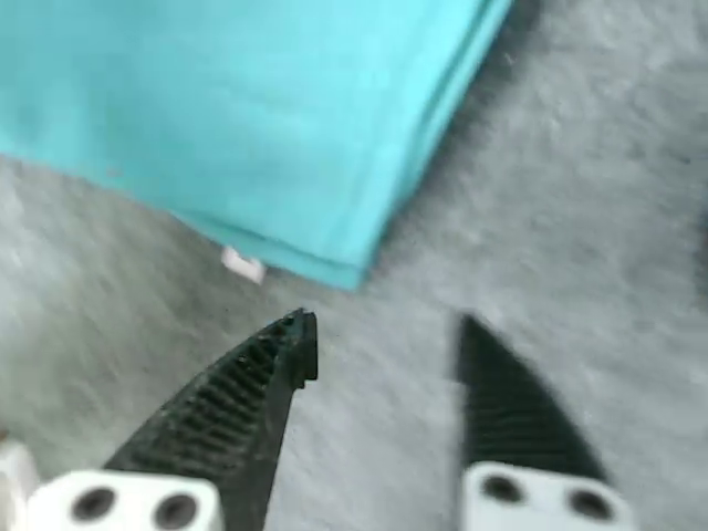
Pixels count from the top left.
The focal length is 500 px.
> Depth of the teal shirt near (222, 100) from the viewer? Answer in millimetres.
about 178mm
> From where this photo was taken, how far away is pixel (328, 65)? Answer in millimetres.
about 169mm
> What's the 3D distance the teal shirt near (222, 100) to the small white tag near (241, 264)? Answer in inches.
about 2.4in
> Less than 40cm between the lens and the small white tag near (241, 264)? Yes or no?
yes
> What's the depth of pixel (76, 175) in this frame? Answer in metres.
about 0.194m
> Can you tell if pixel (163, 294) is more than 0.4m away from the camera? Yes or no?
no
